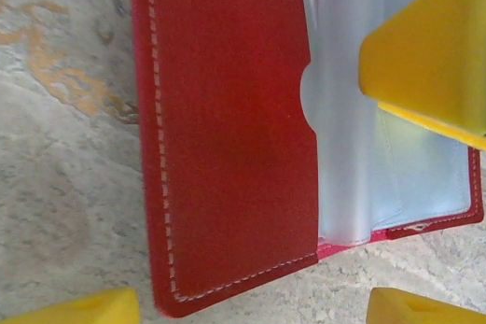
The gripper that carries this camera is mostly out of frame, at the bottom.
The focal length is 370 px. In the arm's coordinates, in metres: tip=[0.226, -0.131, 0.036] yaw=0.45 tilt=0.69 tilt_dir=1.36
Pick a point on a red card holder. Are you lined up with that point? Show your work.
Red card holder: at (225, 123)
Where the gripper would land if lowered vertically: (237, 299)
Error right in the picture ≈ -0.005 m
Error up in the picture ≈ 0.048 m
Picture right, in the arm's axes = (cos(yaw), sin(yaw)) = (cos(0.45), sin(0.45)) = (0.900, 0.435)
Picture up, in the arm's axes = (-sin(yaw), cos(yaw)) = (-0.435, 0.900)
Move = error right × picture right + error up × picture up = -0.005 × (0.900, 0.435) + 0.048 × (-0.435, 0.900) = (-0.025, 0.041) m
Goal = tip + move = (0.226, -0.131) + (-0.025, 0.041) = (0.201, -0.090) m
Length of the move = √((-0.025)² + 0.041²) = 0.048 m
Lined up (within 0.02 m)? 0.048 ≥ 0.02, so no
